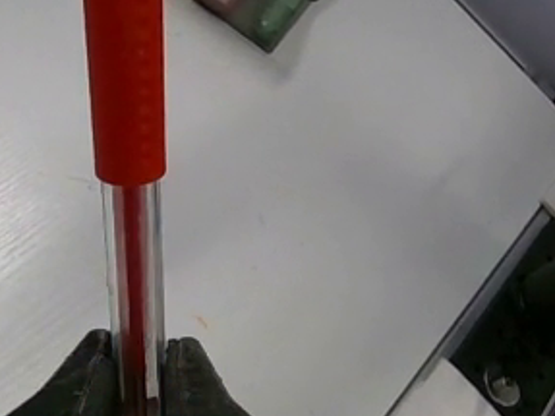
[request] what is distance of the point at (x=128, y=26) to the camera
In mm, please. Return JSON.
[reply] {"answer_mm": 100}
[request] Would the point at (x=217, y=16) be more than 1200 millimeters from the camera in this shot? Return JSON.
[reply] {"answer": false}
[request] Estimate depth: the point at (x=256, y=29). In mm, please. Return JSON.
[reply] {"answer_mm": 577}
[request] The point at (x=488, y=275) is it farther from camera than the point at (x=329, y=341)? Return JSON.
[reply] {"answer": true}
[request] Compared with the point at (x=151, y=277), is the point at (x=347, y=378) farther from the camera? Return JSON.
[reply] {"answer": true}
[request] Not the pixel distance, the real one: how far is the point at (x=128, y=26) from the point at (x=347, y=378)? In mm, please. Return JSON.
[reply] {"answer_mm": 401}
